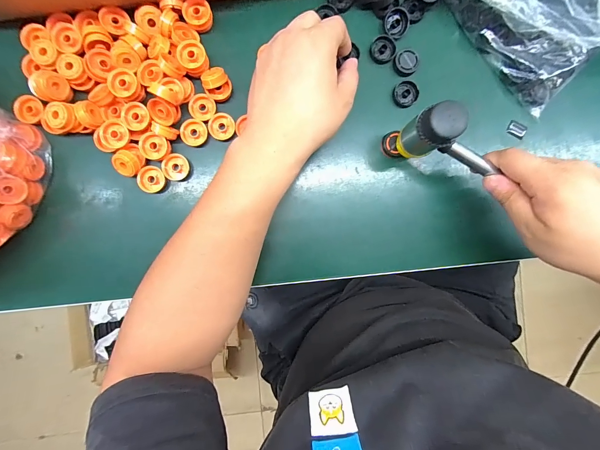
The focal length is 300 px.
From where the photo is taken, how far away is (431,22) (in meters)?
0.307

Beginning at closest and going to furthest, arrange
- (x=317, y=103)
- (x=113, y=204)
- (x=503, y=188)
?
(x=317, y=103), (x=503, y=188), (x=113, y=204)

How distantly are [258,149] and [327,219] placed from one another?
0.119 metres

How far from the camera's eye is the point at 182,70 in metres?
0.281

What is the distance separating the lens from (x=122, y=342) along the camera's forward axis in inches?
9.67

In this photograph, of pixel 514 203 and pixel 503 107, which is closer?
pixel 514 203

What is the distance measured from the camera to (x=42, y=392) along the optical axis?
3.698 ft

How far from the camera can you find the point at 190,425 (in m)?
0.225

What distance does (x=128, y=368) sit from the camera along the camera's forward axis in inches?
9.45

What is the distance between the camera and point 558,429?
0.217 meters

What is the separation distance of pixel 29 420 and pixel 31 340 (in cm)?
40.0

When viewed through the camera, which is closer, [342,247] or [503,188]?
[503,188]

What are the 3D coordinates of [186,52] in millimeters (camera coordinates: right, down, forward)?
(-105, -160, 274)

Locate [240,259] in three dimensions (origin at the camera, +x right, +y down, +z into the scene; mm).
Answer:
(-50, 29, 246)

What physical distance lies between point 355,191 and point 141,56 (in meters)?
0.243

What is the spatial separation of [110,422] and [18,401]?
1346 millimetres

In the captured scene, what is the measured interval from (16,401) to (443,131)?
63.11 inches

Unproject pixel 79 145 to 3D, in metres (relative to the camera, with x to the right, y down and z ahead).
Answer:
(-0.215, -0.078, 0.290)

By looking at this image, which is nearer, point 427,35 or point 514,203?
point 514,203

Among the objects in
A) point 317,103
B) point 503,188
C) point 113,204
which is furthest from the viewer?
point 113,204

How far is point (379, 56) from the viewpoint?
30.6 centimetres

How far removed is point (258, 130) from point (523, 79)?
0.277 metres

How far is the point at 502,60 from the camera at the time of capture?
30.6cm
